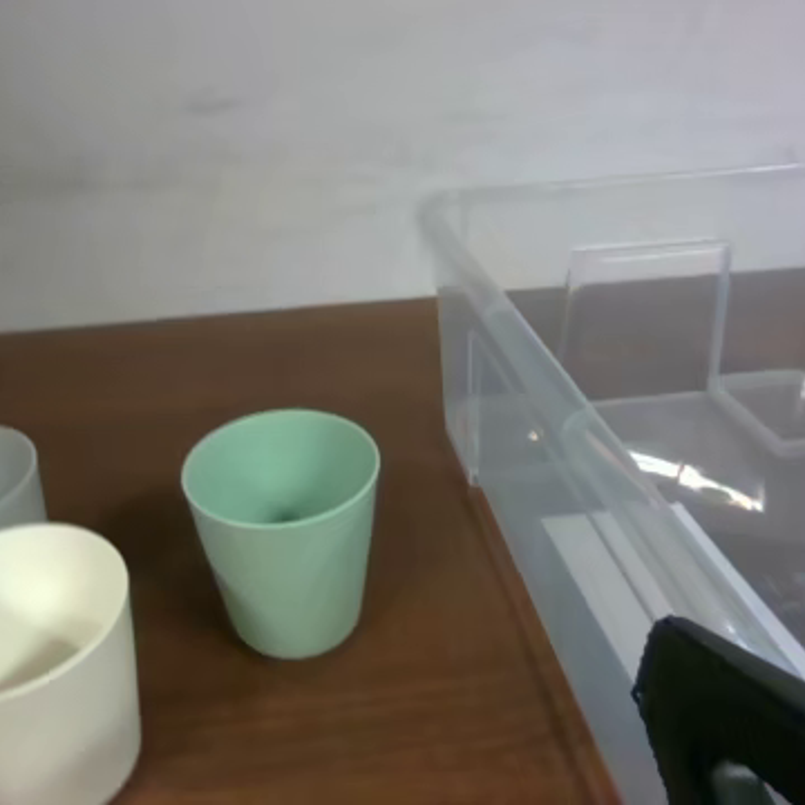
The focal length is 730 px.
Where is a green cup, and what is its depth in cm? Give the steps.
Location: (282, 470)
Edges: (261, 414), (339, 640)
Span in the image = √((339 - 261)² + (640 - 414)²) = 239 px
Real span ≈ 10.0 cm
Depth = focal length · real span / span in the image = 730 · 10.0 / 239 = 30.5 cm
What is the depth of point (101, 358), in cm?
57.5
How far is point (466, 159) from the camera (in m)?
0.580
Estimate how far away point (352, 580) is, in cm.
28.5
